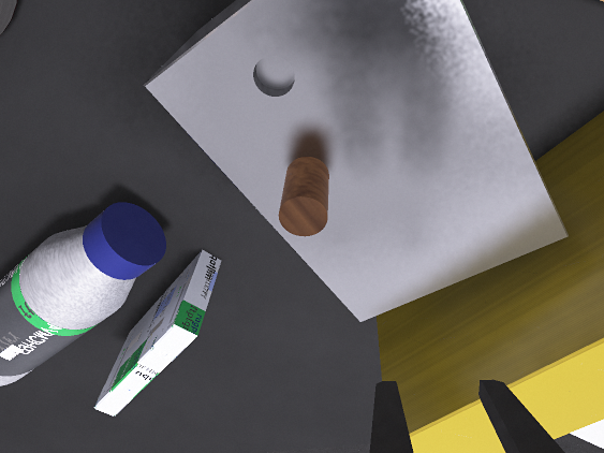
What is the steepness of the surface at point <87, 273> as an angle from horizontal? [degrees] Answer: 24 degrees.
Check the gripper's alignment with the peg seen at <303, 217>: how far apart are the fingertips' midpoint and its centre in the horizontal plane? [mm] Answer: 39 mm.
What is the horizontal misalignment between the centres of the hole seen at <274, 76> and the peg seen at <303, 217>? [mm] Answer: 30 mm.
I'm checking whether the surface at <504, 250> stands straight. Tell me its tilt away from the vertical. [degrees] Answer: 90 degrees.
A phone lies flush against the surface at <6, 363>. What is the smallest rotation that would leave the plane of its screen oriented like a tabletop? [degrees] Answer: 13 degrees.
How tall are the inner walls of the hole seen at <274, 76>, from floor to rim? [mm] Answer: 5 mm.
